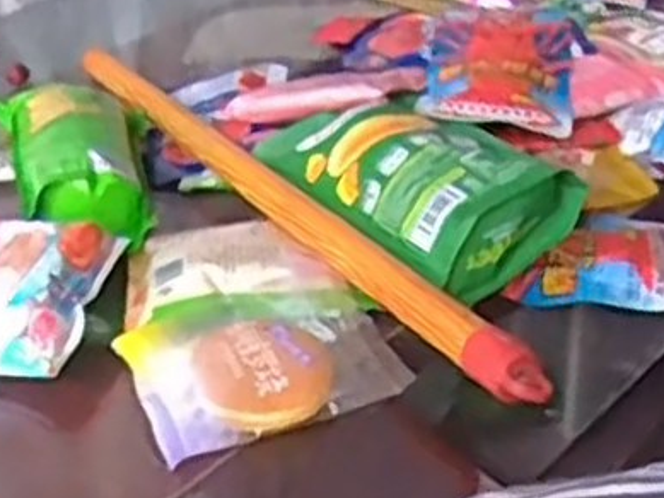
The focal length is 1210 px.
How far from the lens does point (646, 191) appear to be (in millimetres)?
773

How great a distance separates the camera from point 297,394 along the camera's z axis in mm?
606

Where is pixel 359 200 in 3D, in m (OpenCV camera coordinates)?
(0.016, -0.028, 0.716)

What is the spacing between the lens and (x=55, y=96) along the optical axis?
818mm

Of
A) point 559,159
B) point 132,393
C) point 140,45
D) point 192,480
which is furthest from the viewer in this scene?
point 140,45

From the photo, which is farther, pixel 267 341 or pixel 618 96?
pixel 618 96

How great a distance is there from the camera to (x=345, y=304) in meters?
0.659

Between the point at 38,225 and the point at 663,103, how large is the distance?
42.2cm

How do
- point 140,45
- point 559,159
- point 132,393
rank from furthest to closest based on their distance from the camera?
point 140,45, point 559,159, point 132,393

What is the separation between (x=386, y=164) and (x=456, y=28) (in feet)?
0.752

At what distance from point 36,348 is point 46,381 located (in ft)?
0.062

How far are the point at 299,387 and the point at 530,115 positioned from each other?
277 millimetres

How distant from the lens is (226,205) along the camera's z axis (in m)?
0.828

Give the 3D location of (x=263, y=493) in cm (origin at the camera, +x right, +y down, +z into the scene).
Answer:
(-3.6, 12.9, 62.8)

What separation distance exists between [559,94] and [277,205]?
214 millimetres

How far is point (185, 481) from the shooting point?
561 mm

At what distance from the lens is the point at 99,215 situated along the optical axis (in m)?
0.728

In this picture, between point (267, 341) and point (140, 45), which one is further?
point (140, 45)

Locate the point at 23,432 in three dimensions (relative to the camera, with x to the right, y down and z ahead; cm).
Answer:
(-16.3, 9.7, 62.6)

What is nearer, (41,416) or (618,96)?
(41,416)

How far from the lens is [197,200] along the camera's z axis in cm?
83.7

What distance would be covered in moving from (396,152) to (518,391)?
20.6 cm

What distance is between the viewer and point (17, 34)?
3.966 ft
